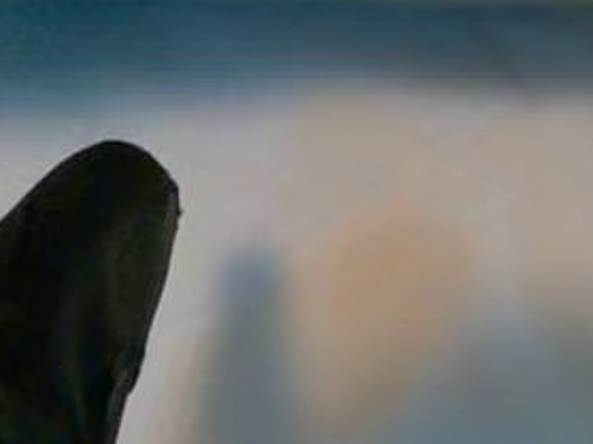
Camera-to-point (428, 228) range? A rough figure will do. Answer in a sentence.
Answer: It's roughly 0.15 metres from the lens.
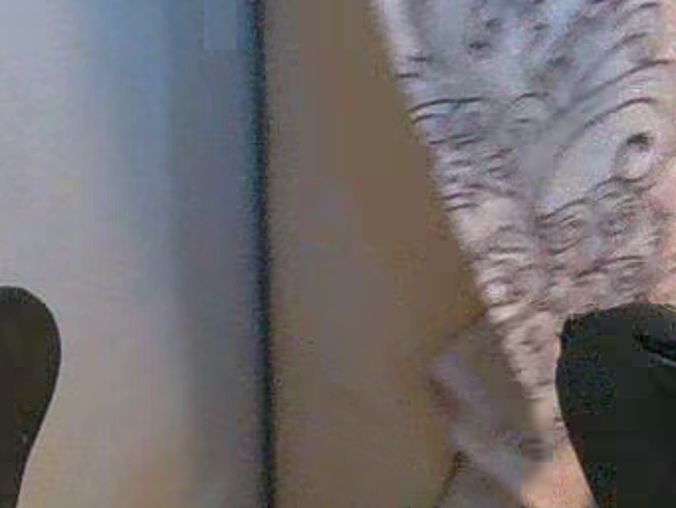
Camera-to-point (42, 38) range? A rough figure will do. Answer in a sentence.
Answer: It's roughly 0.26 metres from the lens.
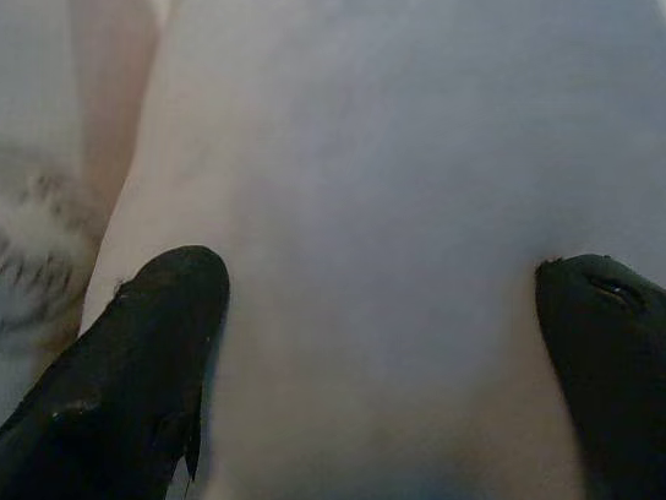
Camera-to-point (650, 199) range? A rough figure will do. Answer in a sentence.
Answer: It's roughly 0.11 metres from the lens.
